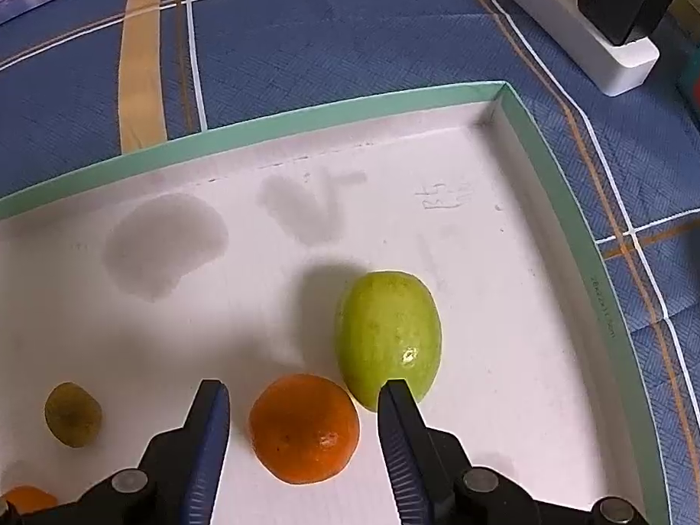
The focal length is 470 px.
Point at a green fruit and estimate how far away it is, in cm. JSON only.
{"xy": [388, 328], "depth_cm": 15.3}
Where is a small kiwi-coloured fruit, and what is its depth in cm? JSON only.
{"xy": [70, 411], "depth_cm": 16.7}
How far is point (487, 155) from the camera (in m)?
0.215
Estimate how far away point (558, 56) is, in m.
0.241
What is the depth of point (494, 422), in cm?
17.2
